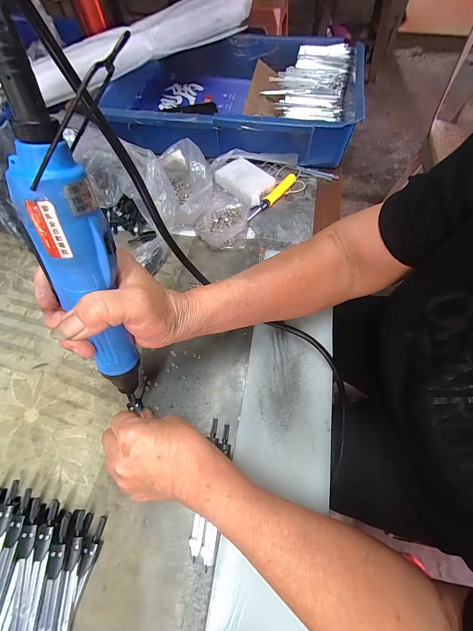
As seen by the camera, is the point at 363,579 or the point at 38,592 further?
the point at 38,592

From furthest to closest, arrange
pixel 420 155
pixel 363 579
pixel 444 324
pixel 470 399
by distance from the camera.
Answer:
pixel 420 155
pixel 444 324
pixel 470 399
pixel 363 579

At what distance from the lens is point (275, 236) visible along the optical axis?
1.309 feet

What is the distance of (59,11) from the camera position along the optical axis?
127.6 centimetres

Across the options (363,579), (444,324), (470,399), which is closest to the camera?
(363,579)

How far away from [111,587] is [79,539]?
5.0cm

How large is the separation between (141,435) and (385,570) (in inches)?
7.76

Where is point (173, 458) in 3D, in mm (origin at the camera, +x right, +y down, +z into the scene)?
(-51, 116, 218)

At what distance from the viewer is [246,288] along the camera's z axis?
9.52 inches

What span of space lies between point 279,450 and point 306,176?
1.350ft

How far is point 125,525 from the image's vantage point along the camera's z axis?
10.00 inches

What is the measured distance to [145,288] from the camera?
0.184m

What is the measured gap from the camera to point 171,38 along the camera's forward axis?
44.9cm

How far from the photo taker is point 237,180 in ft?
1.344

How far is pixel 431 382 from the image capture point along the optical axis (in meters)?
0.223

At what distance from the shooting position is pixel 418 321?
247 millimetres

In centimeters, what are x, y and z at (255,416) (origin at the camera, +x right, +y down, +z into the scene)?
(1.9, 10.6, 28.3)

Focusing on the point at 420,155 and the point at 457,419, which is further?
the point at 420,155

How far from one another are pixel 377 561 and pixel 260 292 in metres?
0.213

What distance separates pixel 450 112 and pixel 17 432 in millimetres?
2391

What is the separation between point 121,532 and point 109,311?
225 millimetres

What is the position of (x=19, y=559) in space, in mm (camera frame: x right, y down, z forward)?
(-179, 201, 222)

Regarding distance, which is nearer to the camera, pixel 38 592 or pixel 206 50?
pixel 38 592
